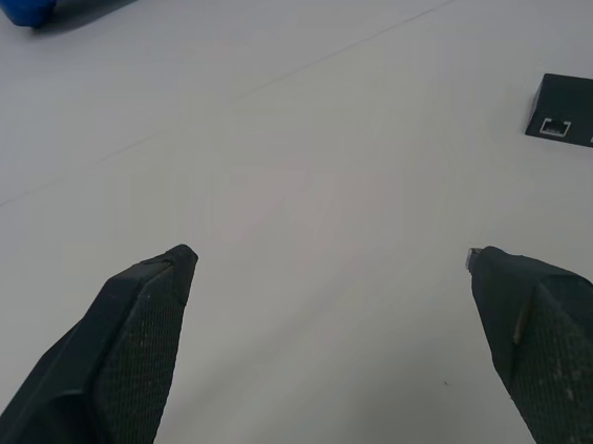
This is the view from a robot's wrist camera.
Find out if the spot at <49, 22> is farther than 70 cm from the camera No
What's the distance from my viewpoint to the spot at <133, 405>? About 6.6 cm
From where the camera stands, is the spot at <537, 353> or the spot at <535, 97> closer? The spot at <537, 353>
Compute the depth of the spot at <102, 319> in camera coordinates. About 6.5 cm
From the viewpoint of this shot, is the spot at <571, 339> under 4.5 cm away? No
